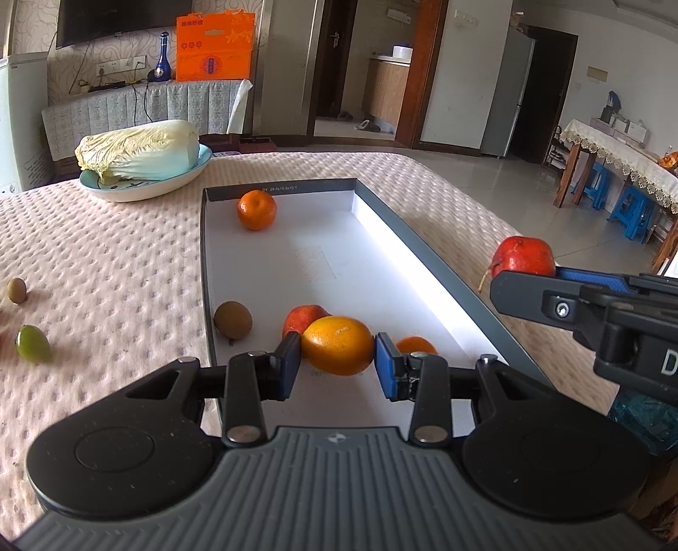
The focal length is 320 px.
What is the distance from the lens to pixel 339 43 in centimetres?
281.6

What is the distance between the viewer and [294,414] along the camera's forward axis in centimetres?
16.5

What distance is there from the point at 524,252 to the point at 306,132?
2.249 meters

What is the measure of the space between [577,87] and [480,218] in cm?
430.7

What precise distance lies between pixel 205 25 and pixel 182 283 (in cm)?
157.4

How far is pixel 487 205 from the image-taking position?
1.881 meters

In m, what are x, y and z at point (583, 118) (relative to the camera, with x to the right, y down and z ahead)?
(3.143, -1.877, 2.785)

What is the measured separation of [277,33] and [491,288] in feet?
7.033

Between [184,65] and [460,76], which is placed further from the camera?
[460,76]

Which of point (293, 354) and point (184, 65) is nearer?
point (293, 354)

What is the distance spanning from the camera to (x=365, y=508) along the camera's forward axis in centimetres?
4.1

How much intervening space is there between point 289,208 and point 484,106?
10.029ft

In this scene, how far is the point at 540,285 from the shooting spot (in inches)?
4.05

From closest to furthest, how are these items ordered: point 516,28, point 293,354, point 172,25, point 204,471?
point 204,471 → point 293,354 → point 172,25 → point 516,28

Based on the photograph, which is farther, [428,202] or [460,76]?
[460,76]

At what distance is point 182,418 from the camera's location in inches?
2.33

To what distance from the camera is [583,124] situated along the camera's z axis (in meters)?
1.649

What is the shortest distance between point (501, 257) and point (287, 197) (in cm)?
25.1

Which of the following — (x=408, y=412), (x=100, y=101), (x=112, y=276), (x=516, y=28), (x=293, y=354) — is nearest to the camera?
(x=293, y=354)

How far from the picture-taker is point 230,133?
1.558 meters

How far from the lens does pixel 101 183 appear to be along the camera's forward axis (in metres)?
0.351

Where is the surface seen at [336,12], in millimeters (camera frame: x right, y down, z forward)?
(-13, -2697, 2576)

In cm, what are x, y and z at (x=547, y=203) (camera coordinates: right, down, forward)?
(175.5, -52.0, 219.4)
